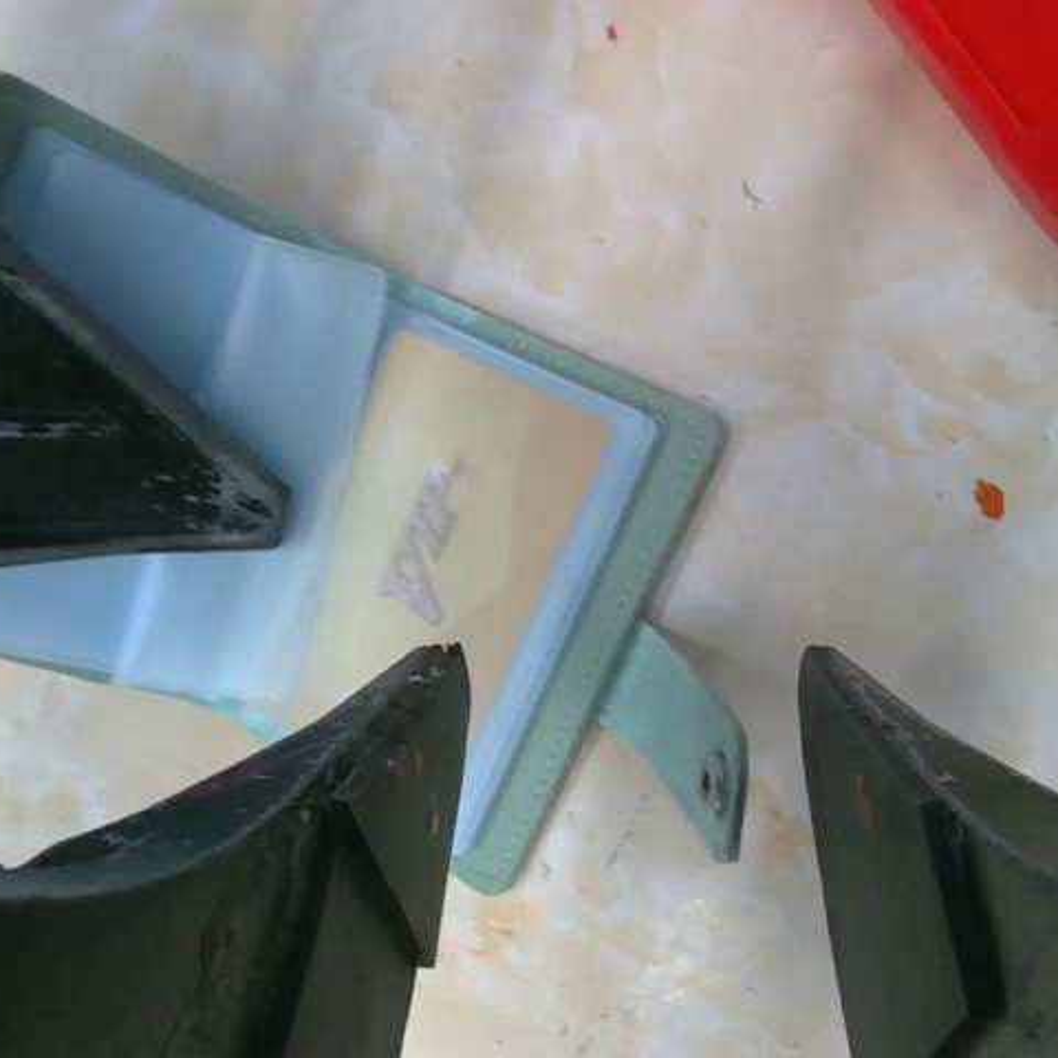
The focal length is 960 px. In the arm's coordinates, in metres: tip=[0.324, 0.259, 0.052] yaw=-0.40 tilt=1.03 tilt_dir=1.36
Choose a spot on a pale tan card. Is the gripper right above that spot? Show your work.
Pale tan card: pixel (474, 463)
Going straight down, the gripper lands at: (686, 666)
Gap right in the image ~ -0.044 m
Gap up in the image ~ 0.041 m
Image right, in the arm's axes = (cos(yaw), sin(yaw)) = (cos(-0.40), sin(-0.40)) = (0.921, -0.389)
Image up, in the arm's axes = (-sin(yaw), cos(yaw)) = (0.389, 0.921)
Move = gap right * image right + gap up * image up = -0.044 * (0.921, -0.389) + 0.041 * (0.389, 0.921) = (-0.025, 0.055) m
New position = tip + move = (0.324, 0.259) + (-0.025, 0.055) = (0.299, 0.314) m
Length of the move = sqrt((-0.025)**2 + 0.055**2) = 0.060 m
Lined up (within 0.02 m)? 0.060 >= 0.02, so no
